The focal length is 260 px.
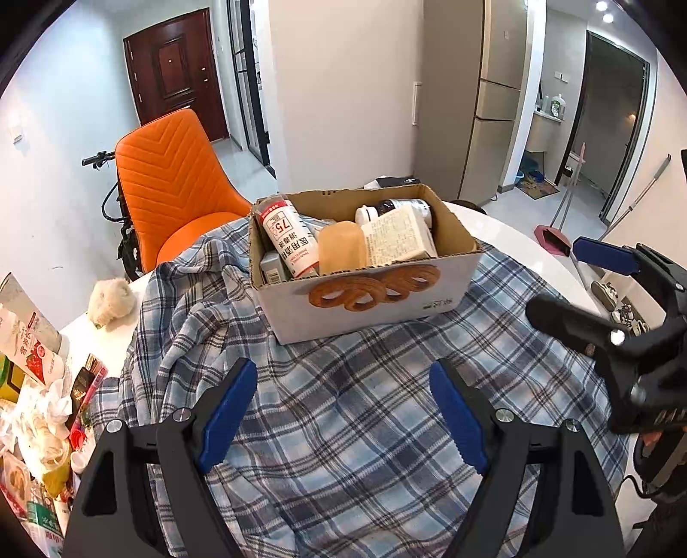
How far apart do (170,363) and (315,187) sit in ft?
5.184

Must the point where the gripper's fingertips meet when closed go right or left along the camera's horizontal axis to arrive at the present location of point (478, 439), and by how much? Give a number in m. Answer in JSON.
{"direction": "right", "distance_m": 0.042}

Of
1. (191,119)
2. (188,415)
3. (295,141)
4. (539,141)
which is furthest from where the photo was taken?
(539,141)

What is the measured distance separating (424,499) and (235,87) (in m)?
3.312

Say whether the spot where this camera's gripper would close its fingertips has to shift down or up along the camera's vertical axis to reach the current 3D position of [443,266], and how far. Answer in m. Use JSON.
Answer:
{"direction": "up", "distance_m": 0.056}

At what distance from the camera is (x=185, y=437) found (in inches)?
2.44

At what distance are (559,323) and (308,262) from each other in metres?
0.206

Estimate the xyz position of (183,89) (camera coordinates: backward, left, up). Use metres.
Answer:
(-2.265, 2.151, 2.687)

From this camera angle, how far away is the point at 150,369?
0.234m

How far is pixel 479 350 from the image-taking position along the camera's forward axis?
25.4 cm

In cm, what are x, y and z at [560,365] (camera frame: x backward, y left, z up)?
(-22.0, -25.0, -8.7)

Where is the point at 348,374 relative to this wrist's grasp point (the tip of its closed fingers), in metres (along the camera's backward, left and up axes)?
(-0.113, -0.004, -0.046)

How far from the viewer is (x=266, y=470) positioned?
184 millimetres

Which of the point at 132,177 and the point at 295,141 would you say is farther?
the point at 295,141

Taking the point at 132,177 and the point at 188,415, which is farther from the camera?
the point at 132,177

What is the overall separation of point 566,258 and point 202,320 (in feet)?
6.808

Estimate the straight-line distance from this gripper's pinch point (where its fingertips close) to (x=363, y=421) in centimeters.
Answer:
12.2

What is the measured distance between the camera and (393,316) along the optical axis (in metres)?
0.266

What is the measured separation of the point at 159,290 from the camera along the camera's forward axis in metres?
0.284

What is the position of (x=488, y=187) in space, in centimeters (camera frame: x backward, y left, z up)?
(-164.7, -107.5, 76.1)

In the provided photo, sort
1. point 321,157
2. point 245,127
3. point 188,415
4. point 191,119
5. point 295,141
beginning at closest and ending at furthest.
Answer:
point 188,415 < point 191,119 < point 295,141 < point 321,157 < point 245,127

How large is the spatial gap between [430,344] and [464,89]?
1.567 m

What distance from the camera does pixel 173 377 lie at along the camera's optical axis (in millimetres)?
219

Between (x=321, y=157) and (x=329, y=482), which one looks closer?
(x=329, y=482)

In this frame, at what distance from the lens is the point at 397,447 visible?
0.640ft

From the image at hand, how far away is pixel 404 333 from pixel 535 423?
7.03 inches

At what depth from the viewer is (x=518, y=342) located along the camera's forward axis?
0.830ft
